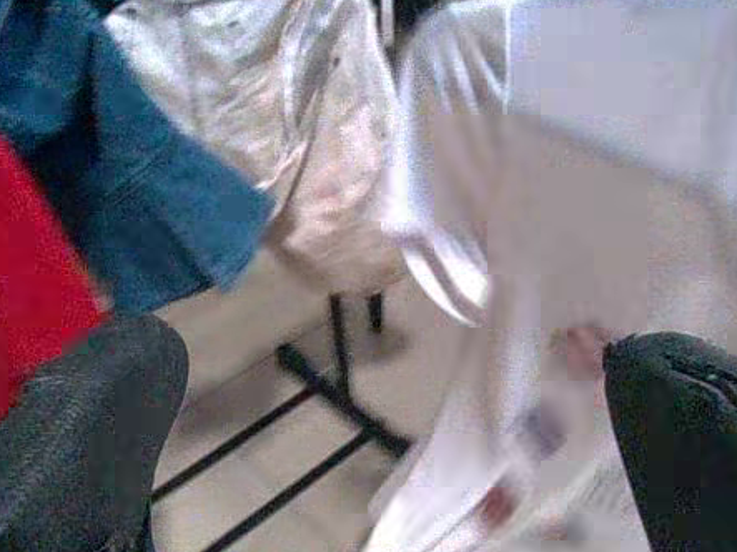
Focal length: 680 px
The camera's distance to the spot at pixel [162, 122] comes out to fifty centimetres.
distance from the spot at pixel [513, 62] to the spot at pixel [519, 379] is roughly twenty-two centimetres
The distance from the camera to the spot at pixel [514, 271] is forty-three centimetres.
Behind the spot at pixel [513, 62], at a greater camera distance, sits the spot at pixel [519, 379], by thirteen centimetres.
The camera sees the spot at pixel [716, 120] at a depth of thirty-one centimetres.
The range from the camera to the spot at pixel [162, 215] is fifty-two centimetres.
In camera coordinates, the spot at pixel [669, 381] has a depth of eight centimetres.
